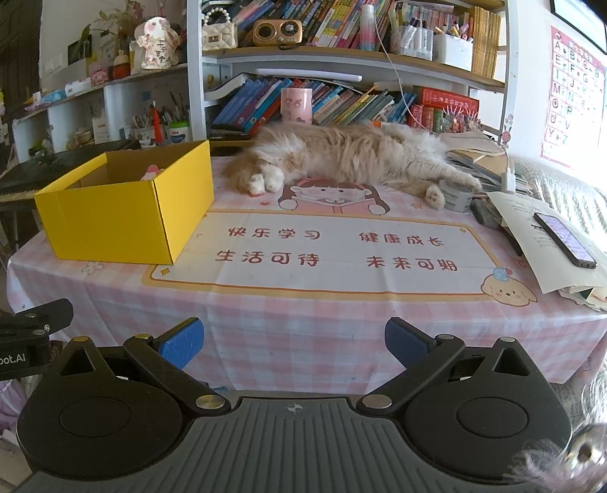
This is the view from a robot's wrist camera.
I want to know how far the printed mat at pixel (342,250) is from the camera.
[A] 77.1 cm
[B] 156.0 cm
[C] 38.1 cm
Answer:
C
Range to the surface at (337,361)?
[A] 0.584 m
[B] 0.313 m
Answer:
B
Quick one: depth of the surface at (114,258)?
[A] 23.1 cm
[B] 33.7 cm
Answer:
B
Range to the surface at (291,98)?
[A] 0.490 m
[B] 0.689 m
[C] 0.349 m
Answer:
B
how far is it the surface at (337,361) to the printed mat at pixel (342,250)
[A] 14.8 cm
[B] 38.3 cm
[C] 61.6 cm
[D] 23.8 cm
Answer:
A
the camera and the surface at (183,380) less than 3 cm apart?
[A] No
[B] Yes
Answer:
A
